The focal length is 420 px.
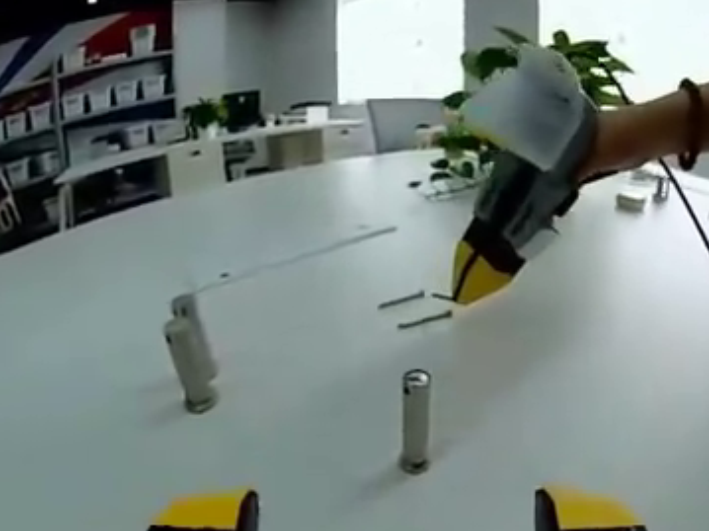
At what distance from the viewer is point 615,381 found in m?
0.26

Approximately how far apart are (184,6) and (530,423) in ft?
20.14

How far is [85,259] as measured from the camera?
589 mm

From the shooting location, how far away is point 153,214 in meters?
0.82

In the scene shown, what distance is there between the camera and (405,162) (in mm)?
1196

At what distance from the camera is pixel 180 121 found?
475.6 cm

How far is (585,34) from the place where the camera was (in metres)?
2.00

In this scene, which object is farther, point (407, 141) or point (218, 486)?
point (407, 141)

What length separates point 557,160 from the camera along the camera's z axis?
238mm

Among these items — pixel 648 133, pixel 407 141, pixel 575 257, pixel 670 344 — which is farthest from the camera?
pixel 407 141

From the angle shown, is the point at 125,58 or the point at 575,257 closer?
the point at 575,257

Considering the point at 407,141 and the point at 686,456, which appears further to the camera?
the point at 407,141

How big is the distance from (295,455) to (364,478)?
0.149ft

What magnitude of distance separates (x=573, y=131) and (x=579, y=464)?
20.6 cm

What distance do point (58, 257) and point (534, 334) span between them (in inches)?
30.03

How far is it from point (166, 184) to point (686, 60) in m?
3.48

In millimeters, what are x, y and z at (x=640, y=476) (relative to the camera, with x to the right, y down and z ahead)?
(168, 121, 179)

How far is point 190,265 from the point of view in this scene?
0.52 m

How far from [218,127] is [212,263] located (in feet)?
10.40

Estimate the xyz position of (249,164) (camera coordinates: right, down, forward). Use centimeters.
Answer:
(-117.0, -113.6, 448.2)

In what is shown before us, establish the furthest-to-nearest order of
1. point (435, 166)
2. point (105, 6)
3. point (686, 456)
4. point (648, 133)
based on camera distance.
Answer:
point (105, 6)
point (435, 166)
point (648, 133)
point (686, 456)

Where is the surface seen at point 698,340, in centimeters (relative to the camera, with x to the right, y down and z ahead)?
(33.1, 6.4, 29.8)

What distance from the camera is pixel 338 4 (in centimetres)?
401.9
